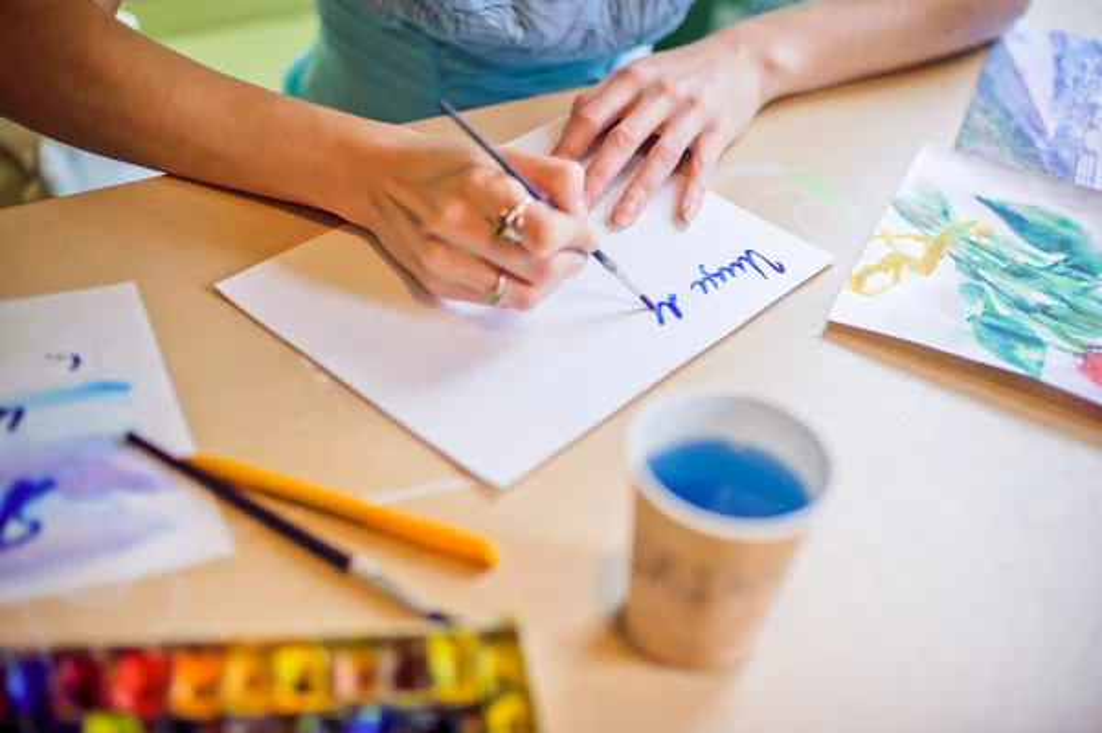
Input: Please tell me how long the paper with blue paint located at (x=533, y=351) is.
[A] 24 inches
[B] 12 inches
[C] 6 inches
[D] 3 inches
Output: [B] 12 inches
